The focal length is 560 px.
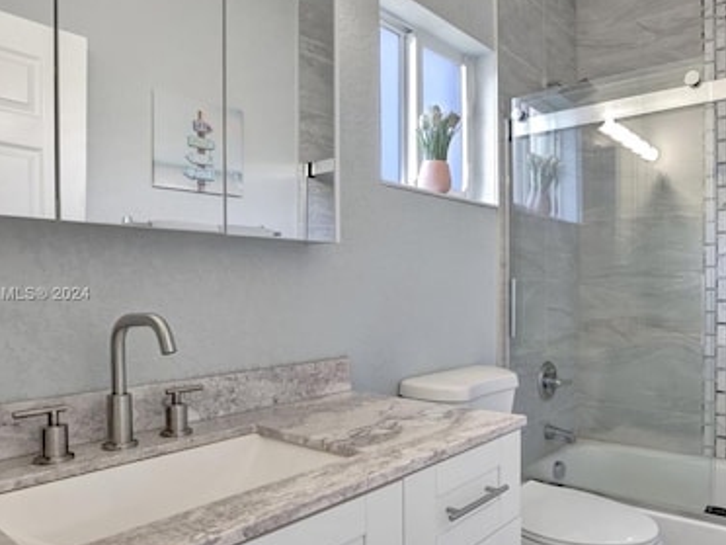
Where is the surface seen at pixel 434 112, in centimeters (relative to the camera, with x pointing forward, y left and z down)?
(199, -26, -56)

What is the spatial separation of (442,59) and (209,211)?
1.30 m

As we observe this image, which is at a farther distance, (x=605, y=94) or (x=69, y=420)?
(x=605, y=94)

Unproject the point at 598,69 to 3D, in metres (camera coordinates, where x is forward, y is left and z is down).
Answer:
(2.78, -1.22, -1.05)

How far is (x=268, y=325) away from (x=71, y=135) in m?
0.57

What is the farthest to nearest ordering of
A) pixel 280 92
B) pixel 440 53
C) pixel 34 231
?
pixel 440 53 → pixel 280 92 → pixel 34 231

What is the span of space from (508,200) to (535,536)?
130cm

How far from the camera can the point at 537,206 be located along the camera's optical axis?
2.32 m

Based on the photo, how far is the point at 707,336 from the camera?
86.7 inches

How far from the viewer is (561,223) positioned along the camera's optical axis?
7.62 feet

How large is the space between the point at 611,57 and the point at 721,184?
87 centimetres

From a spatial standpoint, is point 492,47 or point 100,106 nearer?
point 100,106

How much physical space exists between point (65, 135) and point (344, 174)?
0.72 metres

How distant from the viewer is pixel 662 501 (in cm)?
193

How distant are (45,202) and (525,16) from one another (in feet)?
6.94

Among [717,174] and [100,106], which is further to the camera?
[717,174]

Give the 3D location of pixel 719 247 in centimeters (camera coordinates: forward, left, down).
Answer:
(233, -162, -12)

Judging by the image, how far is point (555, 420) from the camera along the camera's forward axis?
2.30m

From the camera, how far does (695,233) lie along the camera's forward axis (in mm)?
2097

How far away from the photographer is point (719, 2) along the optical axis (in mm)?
2378

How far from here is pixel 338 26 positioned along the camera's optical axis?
5.43 feet

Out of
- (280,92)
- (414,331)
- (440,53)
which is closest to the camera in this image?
(280,92)

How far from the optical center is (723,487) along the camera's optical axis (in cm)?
219
